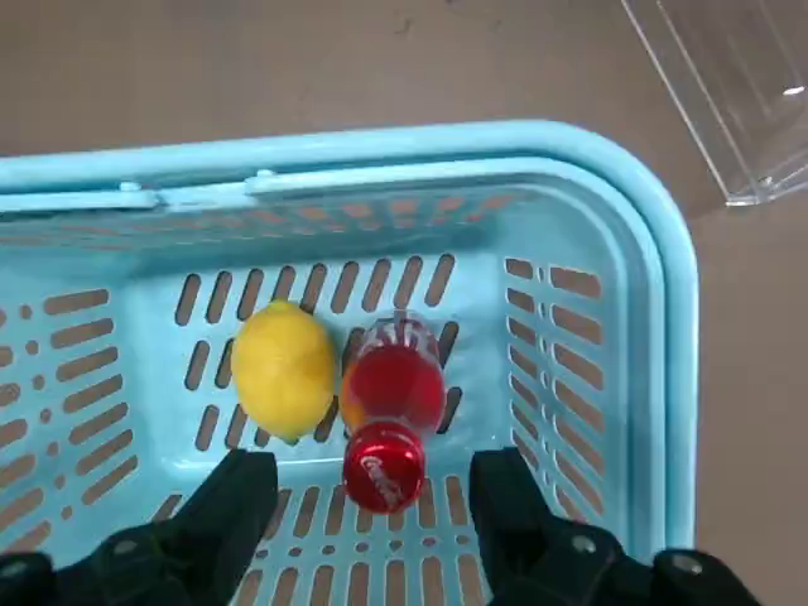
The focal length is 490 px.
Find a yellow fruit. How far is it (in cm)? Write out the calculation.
Position in the image: (284, 369)
Endpoints: (251, 419), (317, 320)
Apparent span = sqrt((317 - 251)**2 + (419 - 320)**2) = 119 px
Actual span ~ 7.2 cm
Distance = focal length * actual span / apparent span = 490 * 7.2 / 119 = 29.6 cm
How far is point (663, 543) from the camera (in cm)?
17.7
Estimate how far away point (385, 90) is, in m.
0.32
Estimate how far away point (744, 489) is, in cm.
36.6
